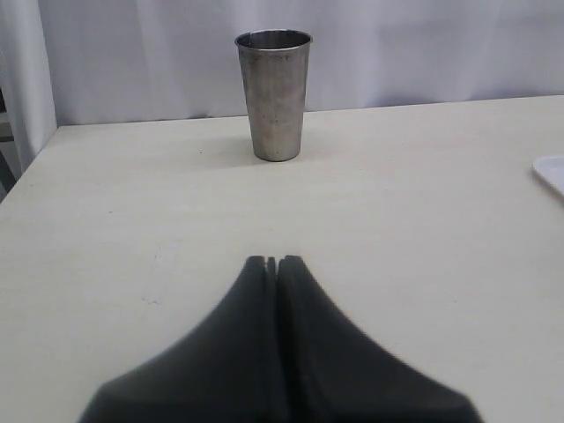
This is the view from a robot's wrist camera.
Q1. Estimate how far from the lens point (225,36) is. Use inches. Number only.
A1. 24.1

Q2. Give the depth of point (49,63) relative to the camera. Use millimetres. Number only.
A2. 606

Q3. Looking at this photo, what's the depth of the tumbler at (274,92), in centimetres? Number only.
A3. 48.9

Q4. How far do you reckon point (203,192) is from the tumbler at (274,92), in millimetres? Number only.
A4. 140

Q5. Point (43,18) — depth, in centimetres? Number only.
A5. 57.4

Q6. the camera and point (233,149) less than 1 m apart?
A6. yes

